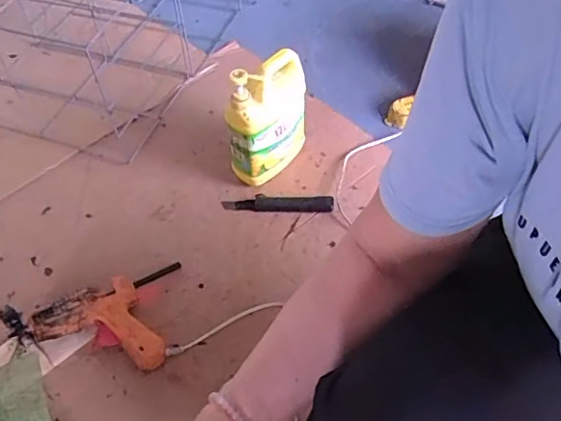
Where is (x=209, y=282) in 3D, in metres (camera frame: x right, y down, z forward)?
(-0.115, 0.116, 0.863)

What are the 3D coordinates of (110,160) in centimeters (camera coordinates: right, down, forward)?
(-32.5, -9.5, 101.7)

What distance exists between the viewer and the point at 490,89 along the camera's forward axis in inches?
11.65

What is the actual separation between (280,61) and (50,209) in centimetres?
48.4

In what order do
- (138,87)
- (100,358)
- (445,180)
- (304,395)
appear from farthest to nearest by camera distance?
1. (138,87)
2. (100,358)
3. (304,395)
4. (445,180)

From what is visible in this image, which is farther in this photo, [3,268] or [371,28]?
[371,28]

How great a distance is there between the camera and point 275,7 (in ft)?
4.316

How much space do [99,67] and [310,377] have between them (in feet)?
3.115

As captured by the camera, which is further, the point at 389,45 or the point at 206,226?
the point at 389,45

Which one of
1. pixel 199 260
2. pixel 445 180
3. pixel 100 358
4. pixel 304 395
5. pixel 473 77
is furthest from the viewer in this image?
pixel 199 260

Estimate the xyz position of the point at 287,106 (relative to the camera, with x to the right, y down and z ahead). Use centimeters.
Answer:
(1.1, -16.8, 87.6)

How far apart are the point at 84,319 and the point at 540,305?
63.6 centimetres

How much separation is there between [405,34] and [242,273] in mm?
708

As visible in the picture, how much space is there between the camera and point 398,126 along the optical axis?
1.048m

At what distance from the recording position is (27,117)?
3.799 ft

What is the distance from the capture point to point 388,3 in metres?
1.307

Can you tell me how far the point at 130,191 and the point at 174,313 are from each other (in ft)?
0.868

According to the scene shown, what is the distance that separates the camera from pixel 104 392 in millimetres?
758

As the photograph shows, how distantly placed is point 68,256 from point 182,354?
278 millimetres

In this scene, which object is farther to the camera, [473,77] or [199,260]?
[199,260]

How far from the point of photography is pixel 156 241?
0.907m

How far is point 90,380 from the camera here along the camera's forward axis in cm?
76.1

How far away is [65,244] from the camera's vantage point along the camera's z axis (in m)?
0.915
